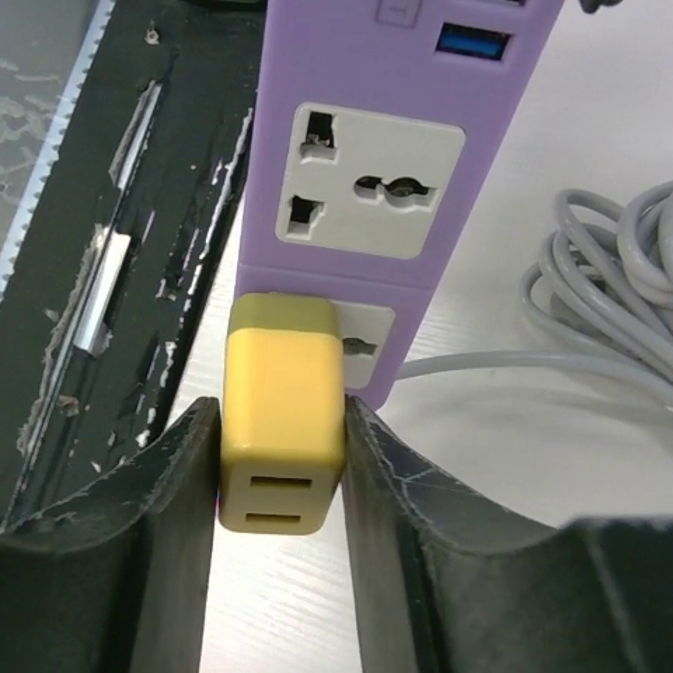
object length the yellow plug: 5.5 cm.
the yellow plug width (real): 2.5 cm.
